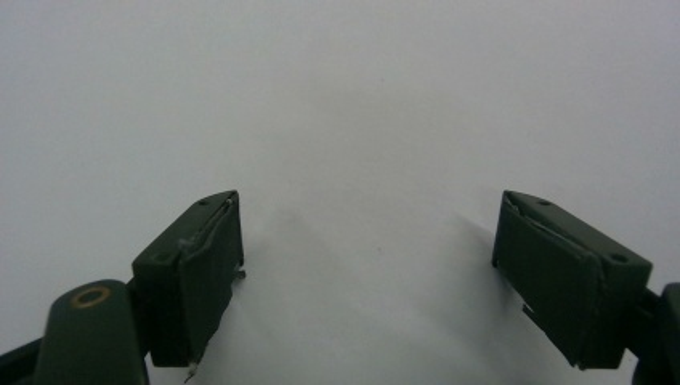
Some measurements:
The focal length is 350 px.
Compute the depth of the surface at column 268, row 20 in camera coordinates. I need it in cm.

16.6

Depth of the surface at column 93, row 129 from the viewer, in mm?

133

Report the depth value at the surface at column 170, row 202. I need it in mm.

117

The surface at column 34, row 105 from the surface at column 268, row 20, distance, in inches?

4.1

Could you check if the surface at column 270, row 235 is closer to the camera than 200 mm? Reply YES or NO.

YES

